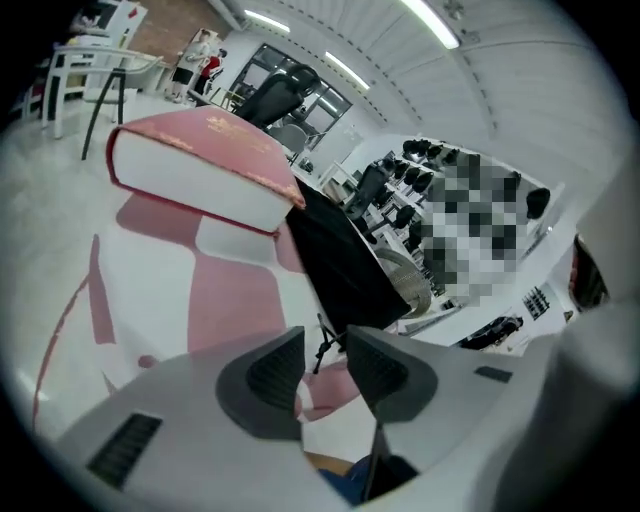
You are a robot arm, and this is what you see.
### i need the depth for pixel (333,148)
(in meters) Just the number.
4.12

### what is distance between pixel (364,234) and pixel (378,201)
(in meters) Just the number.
0.52

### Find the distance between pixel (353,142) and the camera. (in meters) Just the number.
4.03

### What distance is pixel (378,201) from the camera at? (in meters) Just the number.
1.72

